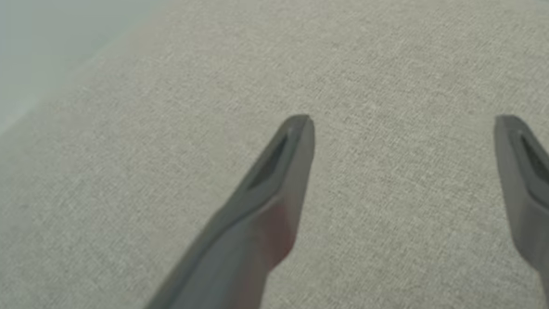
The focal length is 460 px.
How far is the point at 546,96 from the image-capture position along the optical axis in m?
0.240

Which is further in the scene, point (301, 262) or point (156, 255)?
point (156, 255)

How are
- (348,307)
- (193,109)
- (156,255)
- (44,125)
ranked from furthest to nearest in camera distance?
(44,125), (193,109), (156,255), (348,307)

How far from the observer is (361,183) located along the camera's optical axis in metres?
0.261

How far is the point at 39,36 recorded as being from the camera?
0.872 m

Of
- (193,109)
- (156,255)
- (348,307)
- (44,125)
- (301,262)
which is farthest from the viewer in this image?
(44,125)

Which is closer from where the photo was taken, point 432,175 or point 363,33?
point 432,175

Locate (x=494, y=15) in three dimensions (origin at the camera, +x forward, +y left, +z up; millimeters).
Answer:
(313, -164, 104)

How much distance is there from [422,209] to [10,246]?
0.292 meters

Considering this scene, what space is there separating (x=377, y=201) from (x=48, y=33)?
80.7cm

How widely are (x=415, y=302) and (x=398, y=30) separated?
0.672 feet

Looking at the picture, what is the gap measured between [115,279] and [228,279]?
0.250 m

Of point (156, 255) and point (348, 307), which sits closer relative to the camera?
point (348, 307)

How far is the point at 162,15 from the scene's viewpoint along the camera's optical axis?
0.521m

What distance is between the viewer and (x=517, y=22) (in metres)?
0.297

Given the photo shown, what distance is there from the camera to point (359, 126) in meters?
0.287

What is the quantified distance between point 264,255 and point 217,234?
1.0 centimetres

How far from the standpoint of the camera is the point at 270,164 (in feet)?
0.317

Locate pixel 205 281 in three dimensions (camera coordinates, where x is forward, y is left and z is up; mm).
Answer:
(75, 10, -18)

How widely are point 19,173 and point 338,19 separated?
290mm

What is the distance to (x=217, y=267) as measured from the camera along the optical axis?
7.7 centimetres

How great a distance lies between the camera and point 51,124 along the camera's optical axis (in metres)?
0.462

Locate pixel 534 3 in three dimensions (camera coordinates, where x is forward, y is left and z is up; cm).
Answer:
(31.4, -20.0, 11.6)
